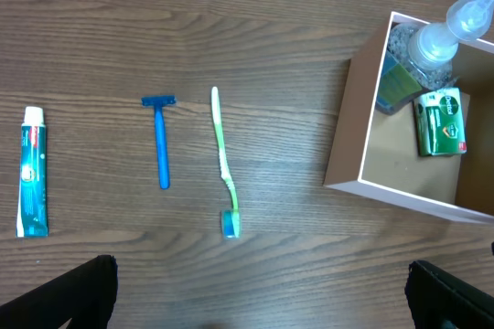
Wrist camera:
In 3D, how far are the fingertips from the green toothbrush? (in meters) Round it. Answer in JSON.
Answer:
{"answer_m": 0.26}
Depth reading at the toothpaste tube at (x=31, y=214)? (in meters) Round it. Answer in JSON.
Answer:
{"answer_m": 0.33}
After a 0.2m push forward along its pointing axis, is the end effector still shy of the box at (x=470, y=187)? Answer in JSON.
Answer:
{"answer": true}
How far forward until the jaws are level with the blue razor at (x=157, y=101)? (in meters) Round it. Answer in JSON.
Answer:
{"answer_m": 0.29}
How far does the toothpaste tube at (x=31, y=214) sit to either side of the jaws? (in meters) Round it. Answer in JSON. Positive means right.
Answer:
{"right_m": -0.26}
